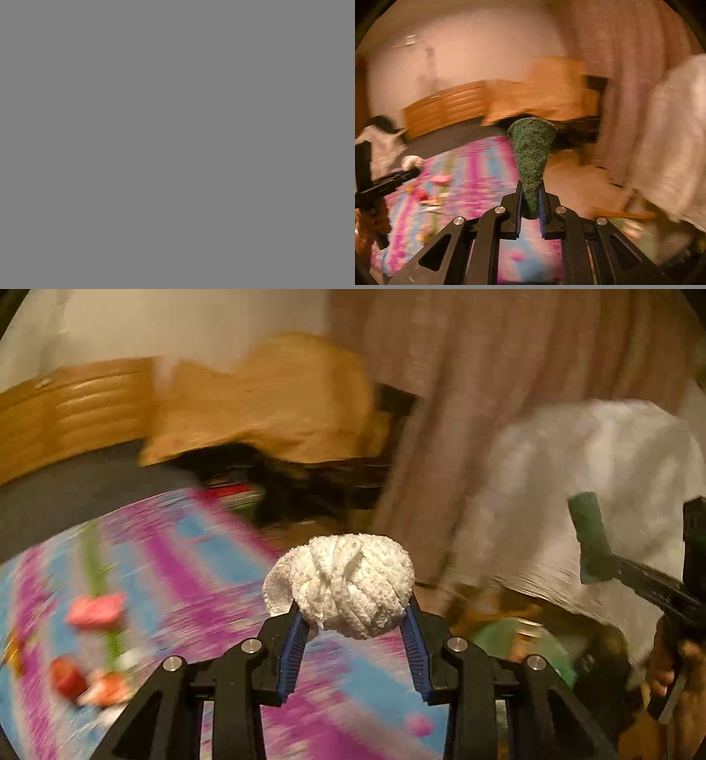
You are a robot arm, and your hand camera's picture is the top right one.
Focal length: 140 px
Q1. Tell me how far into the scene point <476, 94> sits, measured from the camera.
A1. Maybe 174cm.

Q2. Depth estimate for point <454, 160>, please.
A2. It's about 88cm away.

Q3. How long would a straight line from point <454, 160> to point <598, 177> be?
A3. Roughly 134cm.

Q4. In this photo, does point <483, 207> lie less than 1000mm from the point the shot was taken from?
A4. yep

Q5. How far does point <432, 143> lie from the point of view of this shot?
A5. Around 125cm.

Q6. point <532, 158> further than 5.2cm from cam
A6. yep

